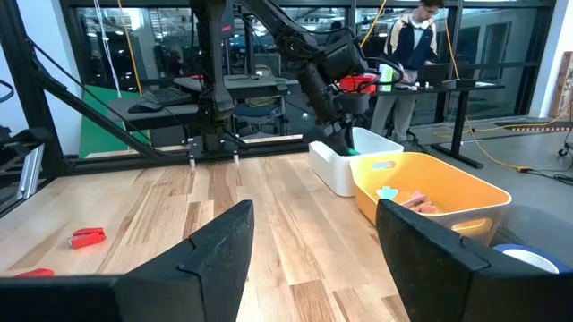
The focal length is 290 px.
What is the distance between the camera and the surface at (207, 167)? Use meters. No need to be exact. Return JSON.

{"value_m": 0.70}

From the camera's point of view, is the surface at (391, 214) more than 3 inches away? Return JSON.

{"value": true}

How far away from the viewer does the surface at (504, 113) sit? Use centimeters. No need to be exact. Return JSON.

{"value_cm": 466}

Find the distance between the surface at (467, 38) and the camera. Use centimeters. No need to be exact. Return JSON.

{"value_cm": 411}

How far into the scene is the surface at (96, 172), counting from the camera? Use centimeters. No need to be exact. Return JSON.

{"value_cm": 68}

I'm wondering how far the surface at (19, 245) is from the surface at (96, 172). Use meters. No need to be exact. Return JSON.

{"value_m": 0.29}

